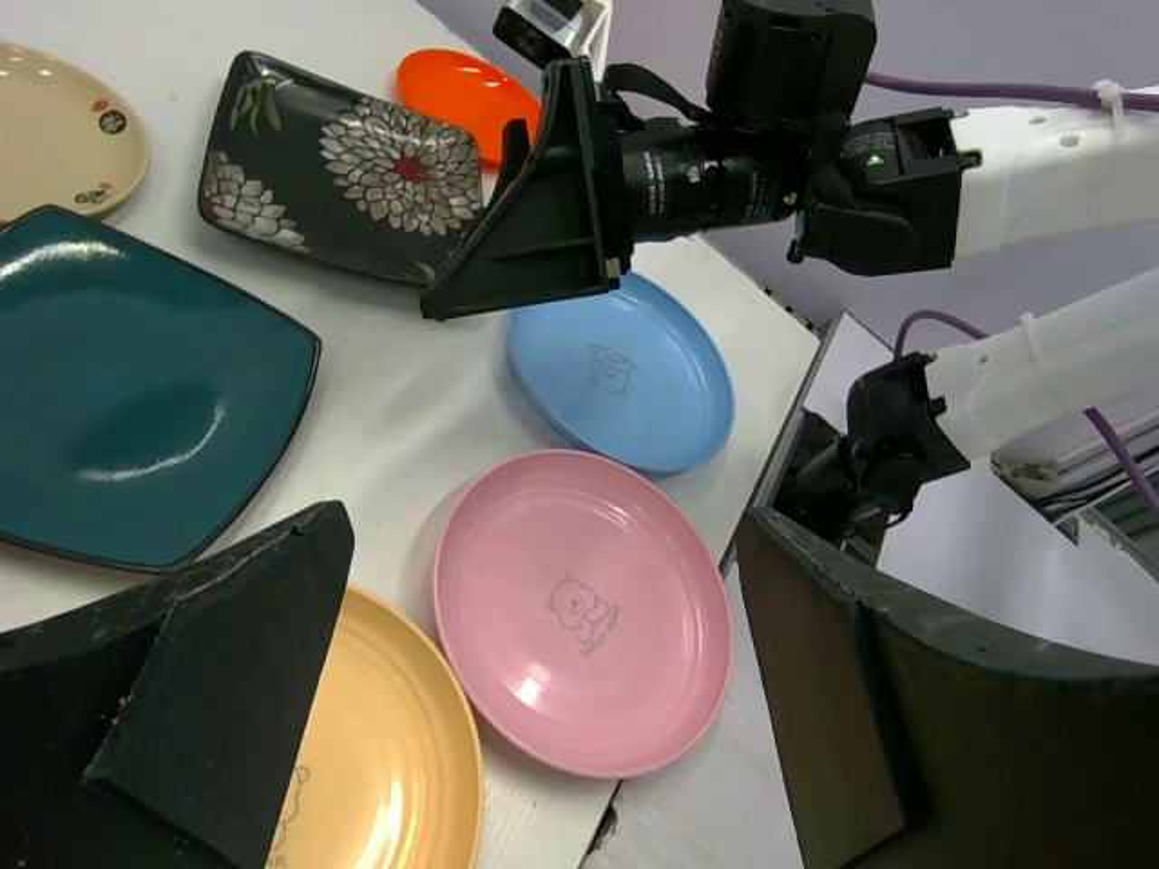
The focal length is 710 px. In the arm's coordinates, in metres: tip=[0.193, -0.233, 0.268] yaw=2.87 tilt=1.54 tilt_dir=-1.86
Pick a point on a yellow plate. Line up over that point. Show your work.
Yellow plate: at (384, 792)
Going straight down, the gripper lands at: (313, 765)
Gap right in the image ≈ 0.035 m
Gap up in the image ≈ -0.008 m
Image right, in the arm's axes = (cos(yaw), sin(yaw)) = (cos(2.87), sin(2.87)) = (-0.963, 0.268)
Image up, in the arm's axes = (-sin(yaw), cos(yaw)) = (-0.268, -0.963)
Move = gap right * image right + gap up * image up = 0.035 * (-0.963, 0.268) + (-0.008) * (-0.268, -0.963) = (-0.032, 0.017) m
New position = tip + move = (0.193, -0.233) + (-0.032, 0.017) = (0.161, -0.216) m
Distance to move = sqrt((-0.032)^2 + 0.017^2) = 0.036 m
Lined up to begin with (within 0.02 m)? 0.036 >= 0.02, so no
